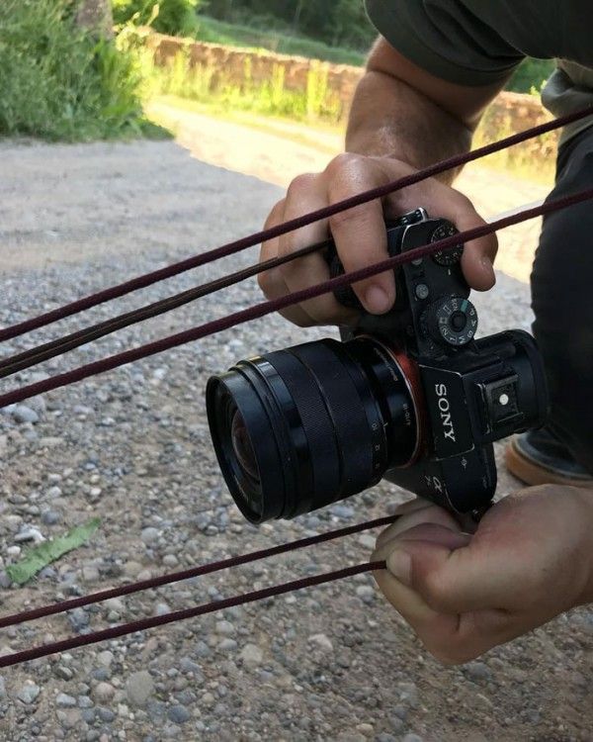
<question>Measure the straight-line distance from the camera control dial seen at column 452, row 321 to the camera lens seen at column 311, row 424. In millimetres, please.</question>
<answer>78</answer>
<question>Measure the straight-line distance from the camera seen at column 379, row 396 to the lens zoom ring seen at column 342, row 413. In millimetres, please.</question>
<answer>22</answer>
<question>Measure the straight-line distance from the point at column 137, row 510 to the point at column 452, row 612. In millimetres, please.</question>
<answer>305</answer>
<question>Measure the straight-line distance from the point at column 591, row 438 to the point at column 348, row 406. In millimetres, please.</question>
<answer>231</answer>
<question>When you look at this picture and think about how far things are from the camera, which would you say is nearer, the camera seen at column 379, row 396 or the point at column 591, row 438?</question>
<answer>camera seen at column 379, row 396</answer>
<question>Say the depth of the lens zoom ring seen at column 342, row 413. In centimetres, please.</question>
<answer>62.2</answer>
